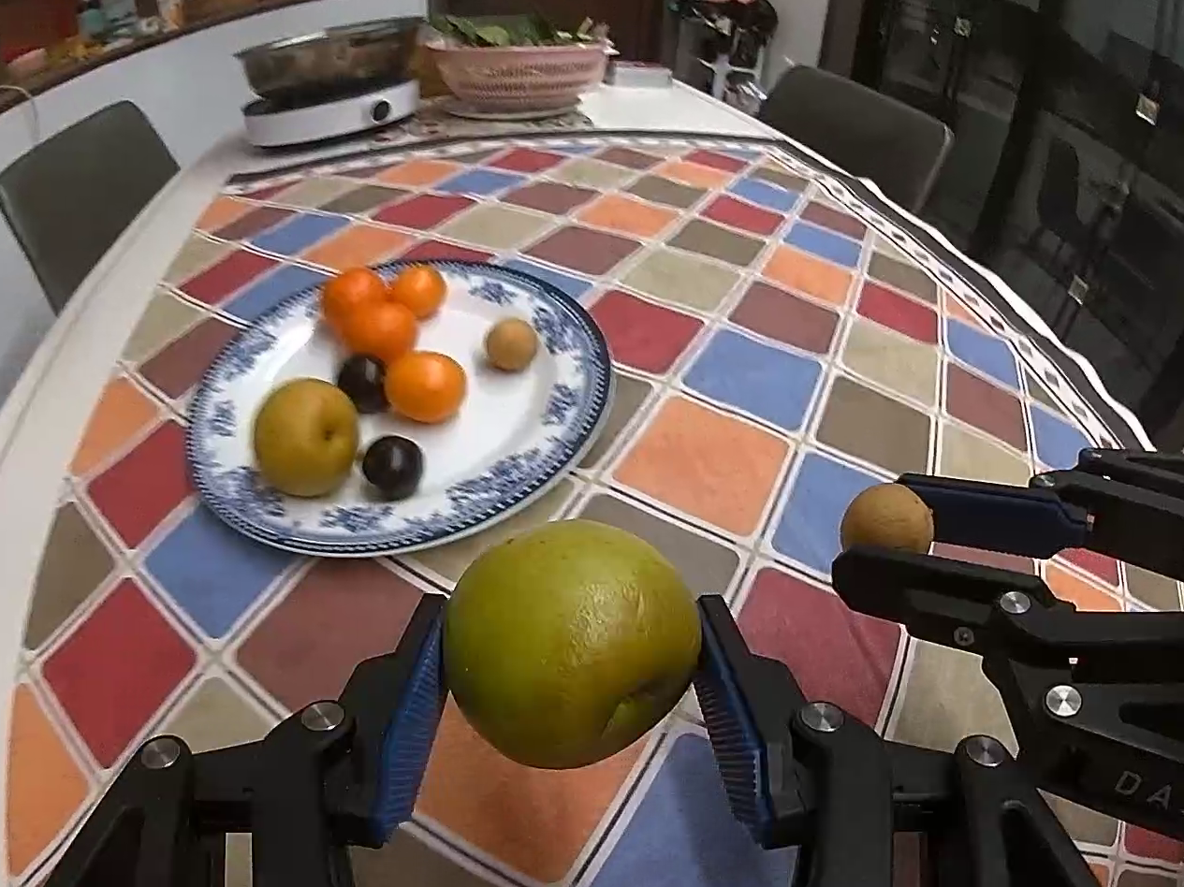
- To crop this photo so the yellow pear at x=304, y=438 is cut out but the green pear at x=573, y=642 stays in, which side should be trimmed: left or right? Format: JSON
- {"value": "left"}
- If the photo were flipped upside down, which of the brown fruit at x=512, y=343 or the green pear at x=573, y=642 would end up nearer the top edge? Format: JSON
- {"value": "the green pear"}
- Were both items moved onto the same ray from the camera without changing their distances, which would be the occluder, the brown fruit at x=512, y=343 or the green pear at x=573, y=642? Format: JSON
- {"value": "the green pear"}
